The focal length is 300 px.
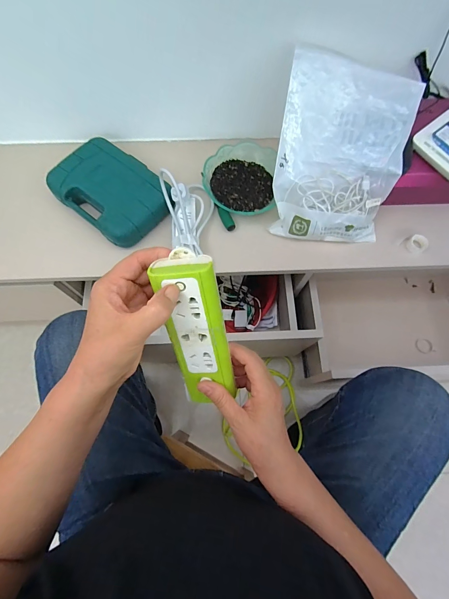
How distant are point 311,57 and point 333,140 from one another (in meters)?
0.14

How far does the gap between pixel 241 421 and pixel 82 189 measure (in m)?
0.56

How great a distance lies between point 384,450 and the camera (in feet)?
1.32

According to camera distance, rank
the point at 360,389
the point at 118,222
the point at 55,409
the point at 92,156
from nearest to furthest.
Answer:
the point at 55,409 < the point at 360,389 < the point at 118,222 < the point at 92,156

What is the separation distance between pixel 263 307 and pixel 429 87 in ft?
1.90

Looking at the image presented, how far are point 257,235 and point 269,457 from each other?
461 millimetres

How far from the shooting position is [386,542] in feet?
1.32

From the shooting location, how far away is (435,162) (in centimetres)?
58.3

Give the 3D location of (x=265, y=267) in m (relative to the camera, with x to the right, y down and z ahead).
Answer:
(0.092, -0.073, 0.677)

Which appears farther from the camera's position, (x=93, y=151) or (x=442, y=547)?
(x=442, y=547)

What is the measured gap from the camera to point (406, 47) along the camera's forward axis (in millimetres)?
600

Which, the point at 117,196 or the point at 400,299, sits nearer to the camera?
the point at 117,196

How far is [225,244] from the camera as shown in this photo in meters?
0.65

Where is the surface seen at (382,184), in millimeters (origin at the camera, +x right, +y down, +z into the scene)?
(300, -219, 574)

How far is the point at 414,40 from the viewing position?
0.59 metres

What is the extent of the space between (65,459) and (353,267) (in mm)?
629

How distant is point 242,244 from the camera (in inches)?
25.84

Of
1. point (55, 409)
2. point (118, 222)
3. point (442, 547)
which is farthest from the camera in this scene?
point (442, 547)

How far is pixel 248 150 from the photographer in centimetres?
67.7

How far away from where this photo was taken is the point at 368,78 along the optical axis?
0.54 metres

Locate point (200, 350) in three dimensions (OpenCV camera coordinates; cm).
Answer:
(-2.3, 4.9, 29.3)

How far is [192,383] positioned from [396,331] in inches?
29.70

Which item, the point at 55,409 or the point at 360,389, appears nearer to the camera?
the point at 55,409
